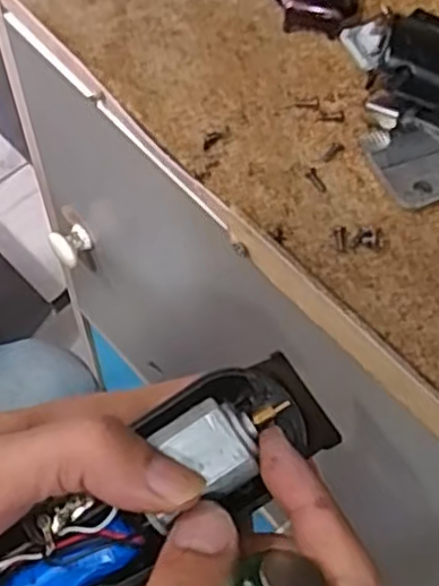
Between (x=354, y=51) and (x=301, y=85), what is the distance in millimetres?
27

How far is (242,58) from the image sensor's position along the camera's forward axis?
0.332 m

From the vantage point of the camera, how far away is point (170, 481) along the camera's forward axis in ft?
0.694

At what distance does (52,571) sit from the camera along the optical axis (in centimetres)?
23.7

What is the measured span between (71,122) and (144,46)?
3.264ft

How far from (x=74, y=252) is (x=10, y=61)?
0.361ft

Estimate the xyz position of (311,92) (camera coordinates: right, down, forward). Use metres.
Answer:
(0.036, -0.079, 0.324)

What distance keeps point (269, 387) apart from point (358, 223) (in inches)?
3.22

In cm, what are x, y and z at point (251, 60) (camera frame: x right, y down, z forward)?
(1.2, -9.4, 33.1)

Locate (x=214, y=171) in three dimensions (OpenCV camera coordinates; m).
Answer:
(-0.003, -0.046, 0.305)

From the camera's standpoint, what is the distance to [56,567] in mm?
238

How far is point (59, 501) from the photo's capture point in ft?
0.807

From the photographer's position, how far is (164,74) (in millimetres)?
325

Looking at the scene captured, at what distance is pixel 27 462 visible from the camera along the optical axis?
0.699ft

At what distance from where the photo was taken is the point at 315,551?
0.686ft

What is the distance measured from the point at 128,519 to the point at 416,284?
0.133 meters

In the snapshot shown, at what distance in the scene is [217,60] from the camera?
0.330m

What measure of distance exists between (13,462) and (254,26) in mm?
216
